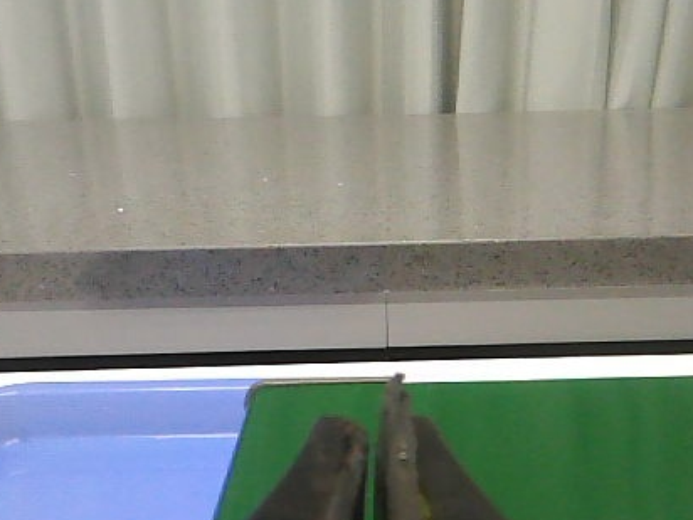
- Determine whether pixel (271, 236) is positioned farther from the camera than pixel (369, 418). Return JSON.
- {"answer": true}
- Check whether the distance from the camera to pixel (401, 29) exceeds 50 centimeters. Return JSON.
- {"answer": true}
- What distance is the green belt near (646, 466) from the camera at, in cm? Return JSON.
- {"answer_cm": 35.9}
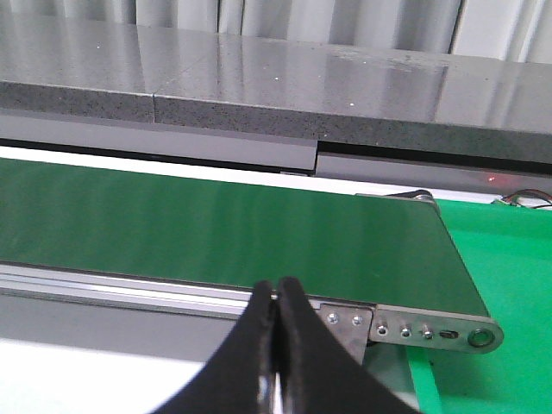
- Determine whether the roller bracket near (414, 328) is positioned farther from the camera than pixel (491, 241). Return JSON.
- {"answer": false}
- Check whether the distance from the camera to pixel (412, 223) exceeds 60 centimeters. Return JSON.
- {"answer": false}
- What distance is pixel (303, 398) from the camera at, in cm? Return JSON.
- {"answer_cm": 6.4}
